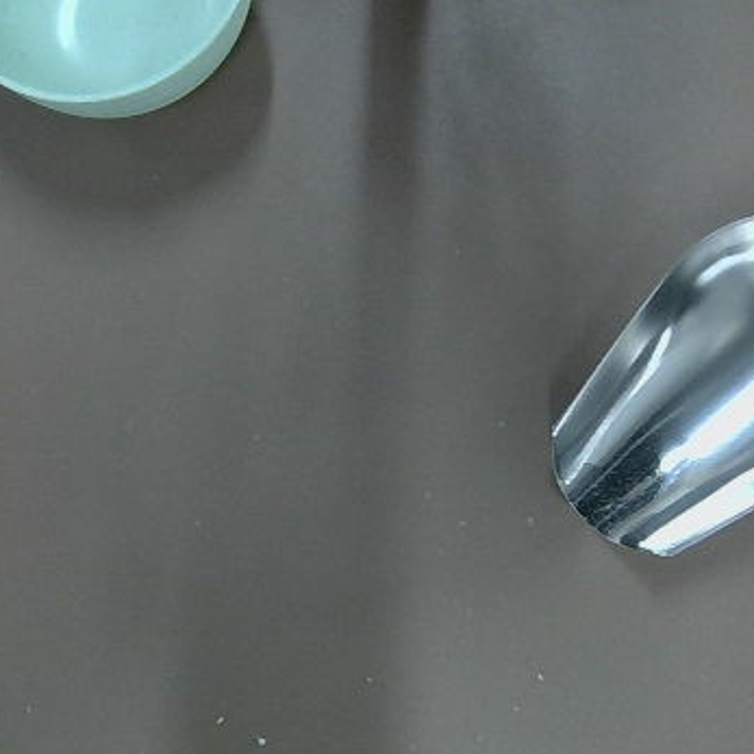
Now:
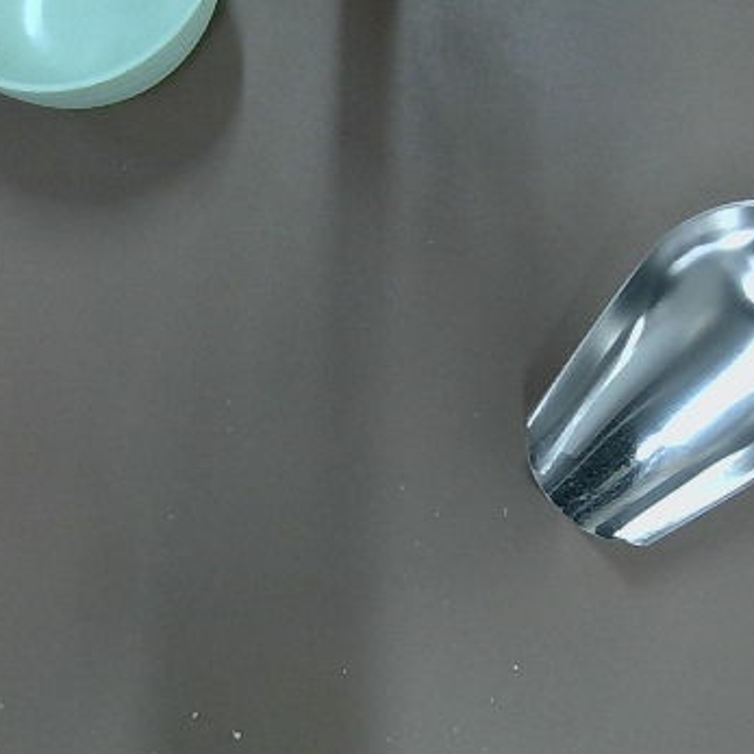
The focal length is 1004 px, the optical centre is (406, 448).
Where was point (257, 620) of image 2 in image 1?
[282, 626]
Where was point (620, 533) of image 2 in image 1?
[644, 543]
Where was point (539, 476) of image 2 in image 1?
[565, 486]
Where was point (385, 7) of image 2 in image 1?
[414, 19]
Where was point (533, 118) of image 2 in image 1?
[560, 129]
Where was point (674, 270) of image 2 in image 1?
[702, 281]
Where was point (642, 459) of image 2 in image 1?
[666, 470]
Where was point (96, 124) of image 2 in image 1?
[127, 134]
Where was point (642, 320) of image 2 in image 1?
[668, 331]
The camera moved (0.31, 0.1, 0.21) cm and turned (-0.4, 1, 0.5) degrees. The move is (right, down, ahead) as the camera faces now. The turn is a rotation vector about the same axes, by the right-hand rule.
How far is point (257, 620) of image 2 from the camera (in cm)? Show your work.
In image 1: (282, 626)
Lens distortion: small
Without the rotation = (282, 626) rotated by (0.4, -1, -0.5) degrees = (266, 620)
Shift in x = 266 - 257 = 9 px, too small to triangulate
Estimated depth ≈ 41.8 cm
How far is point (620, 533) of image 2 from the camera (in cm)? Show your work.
In image 1: (644, 543)
Lens distortion: small
Without the rotation = (644, 543) rotated by (0.4, -1, -0.5) degrees = (626, 534)
Shift in x = 626 - 620 = 6 px, too small to triangulate
Estimated depth ≈ 40.1 cm
